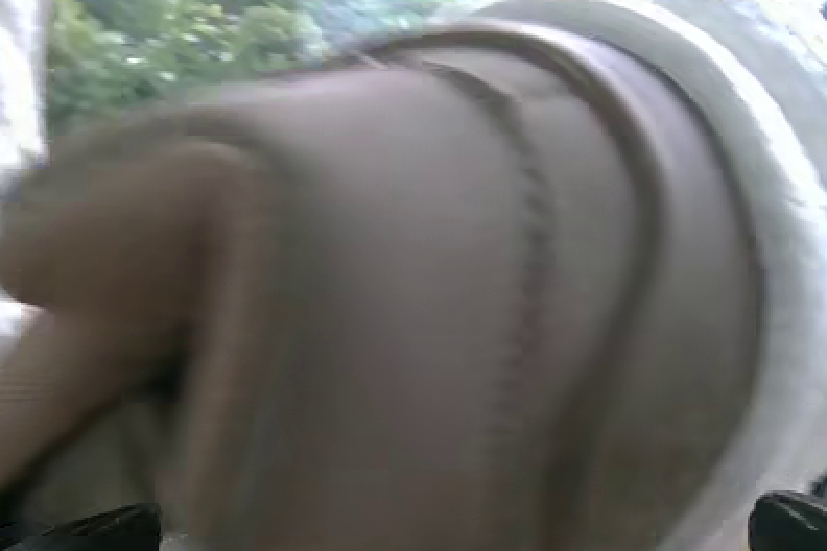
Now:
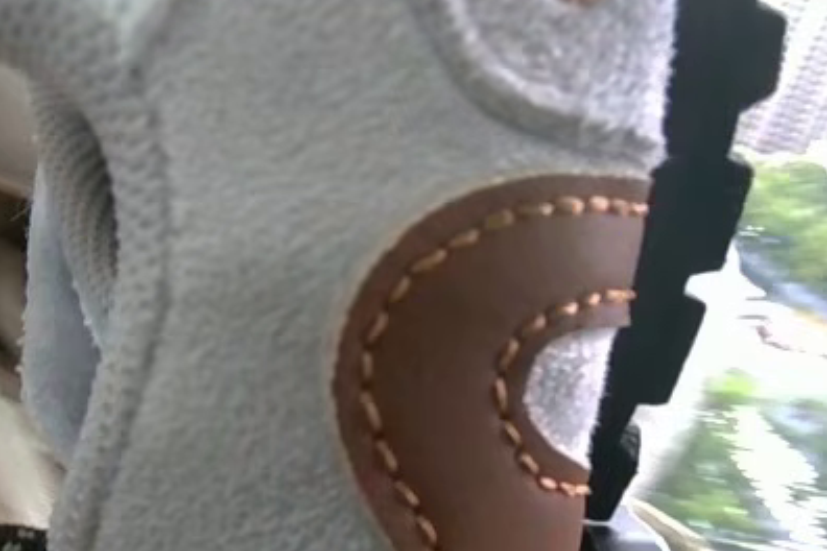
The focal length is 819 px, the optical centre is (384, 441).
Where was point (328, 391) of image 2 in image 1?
moved
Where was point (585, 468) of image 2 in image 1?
moved
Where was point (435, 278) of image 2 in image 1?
moved
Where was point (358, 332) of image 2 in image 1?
moved
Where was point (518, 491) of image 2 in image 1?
moved
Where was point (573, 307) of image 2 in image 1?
moved
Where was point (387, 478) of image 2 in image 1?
moved
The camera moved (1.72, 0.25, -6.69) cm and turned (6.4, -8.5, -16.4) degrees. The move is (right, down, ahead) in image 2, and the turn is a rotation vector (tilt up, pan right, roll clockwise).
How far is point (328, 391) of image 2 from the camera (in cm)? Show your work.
Match in image 1: it moved, so can't triangulate
Depth by eye ≈ 5.6 cm
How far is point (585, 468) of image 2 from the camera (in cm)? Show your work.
Match in image 1: it moved, so can't triangulate
Depth by eye ≈ 6.1 cm
